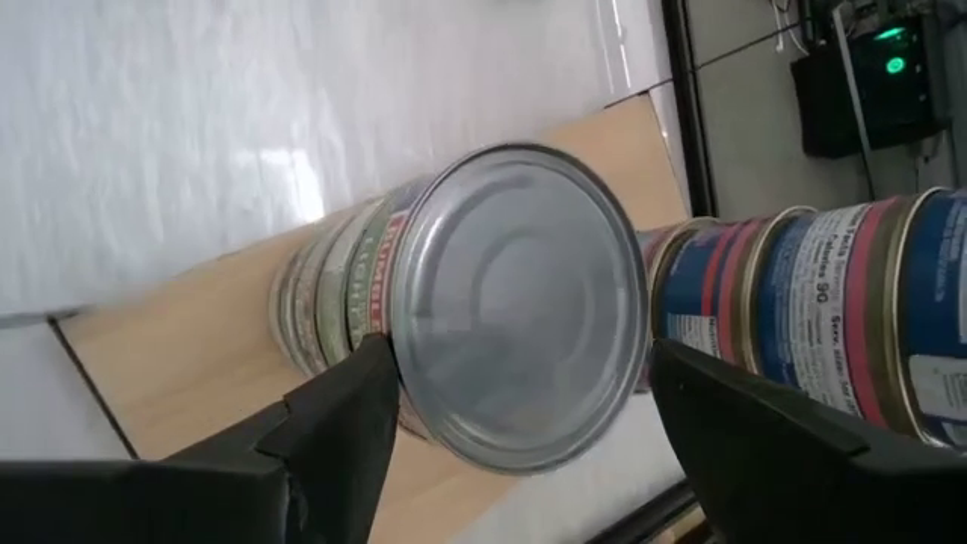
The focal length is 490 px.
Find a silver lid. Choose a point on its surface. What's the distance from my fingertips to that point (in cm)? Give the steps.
Where the fingertips would meet: pixel (537, 357), depth: about 10.9 cm
Silver lid: pixel (519, 318), depth: about 12.2 cm
Ahead = object depth - fingertip depth = 12.2 - 10.9 = 1.3 cm
Right of the fingertips: about -0.3 cm
Down from the fingertips: about -0.8 cm
Straight-line distance = sqrt(ahead^2 + right^2 + down^2) = sqrt(1.3^2 + (-0.3)^2 + (-0.8)^2) = 1.6 cm
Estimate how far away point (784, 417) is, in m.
0.067
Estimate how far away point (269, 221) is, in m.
0.282
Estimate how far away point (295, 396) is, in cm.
7.6
